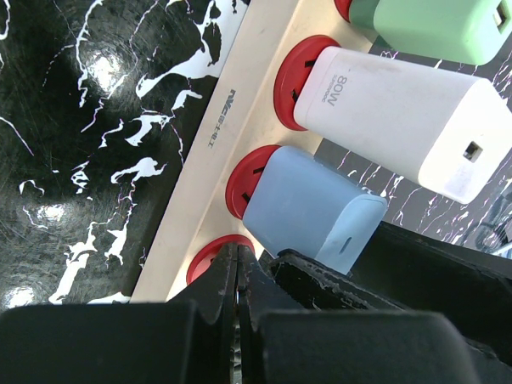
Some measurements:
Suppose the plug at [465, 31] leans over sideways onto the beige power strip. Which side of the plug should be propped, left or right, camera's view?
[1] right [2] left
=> [2]
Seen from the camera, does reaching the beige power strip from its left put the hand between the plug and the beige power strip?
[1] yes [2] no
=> [2]
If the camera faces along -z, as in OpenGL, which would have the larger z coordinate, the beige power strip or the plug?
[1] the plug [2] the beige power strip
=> [1]
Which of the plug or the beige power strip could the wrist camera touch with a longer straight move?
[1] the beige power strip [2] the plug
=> [1]
